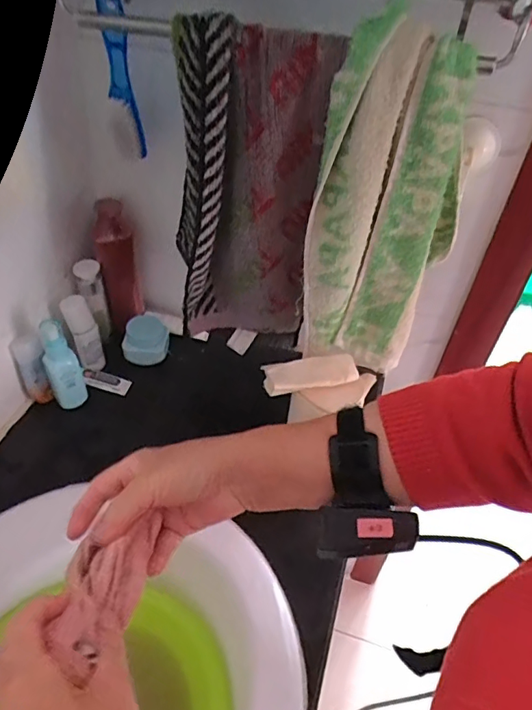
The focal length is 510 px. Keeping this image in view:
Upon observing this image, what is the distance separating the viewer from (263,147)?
0.523 metres

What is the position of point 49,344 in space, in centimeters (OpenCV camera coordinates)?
(-28.6, -1.3, 67.6)

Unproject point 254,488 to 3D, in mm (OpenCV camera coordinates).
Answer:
(-9, 101, 385)

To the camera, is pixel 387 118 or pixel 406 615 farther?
pixel 406 615

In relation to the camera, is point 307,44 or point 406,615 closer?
point 307,44

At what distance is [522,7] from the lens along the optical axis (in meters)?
0.429

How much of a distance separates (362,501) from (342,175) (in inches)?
12.67

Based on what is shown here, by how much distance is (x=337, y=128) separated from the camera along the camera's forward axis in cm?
48.4

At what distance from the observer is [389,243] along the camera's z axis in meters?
0.558

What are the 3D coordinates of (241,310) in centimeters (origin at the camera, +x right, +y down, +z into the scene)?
(-3.3, -6.0, 68.6)

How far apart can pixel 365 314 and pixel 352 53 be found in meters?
0.283

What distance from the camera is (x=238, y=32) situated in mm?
462

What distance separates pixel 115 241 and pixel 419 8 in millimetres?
499

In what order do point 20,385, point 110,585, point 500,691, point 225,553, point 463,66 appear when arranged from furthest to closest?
point 20,385 → point 225,553 → point 463,66 → point 110,585 → point 500,691

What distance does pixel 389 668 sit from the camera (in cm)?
125.9

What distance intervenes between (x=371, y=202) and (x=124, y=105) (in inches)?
12.14

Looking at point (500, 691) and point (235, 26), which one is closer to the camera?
point (500, 691)

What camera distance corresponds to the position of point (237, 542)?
24.32 inches

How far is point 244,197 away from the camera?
0.567 metres

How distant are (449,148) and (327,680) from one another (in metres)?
1.265

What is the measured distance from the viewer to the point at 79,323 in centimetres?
74.2

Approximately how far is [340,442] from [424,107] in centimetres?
31.5

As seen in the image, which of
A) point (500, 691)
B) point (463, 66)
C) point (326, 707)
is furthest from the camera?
point (326, 707)
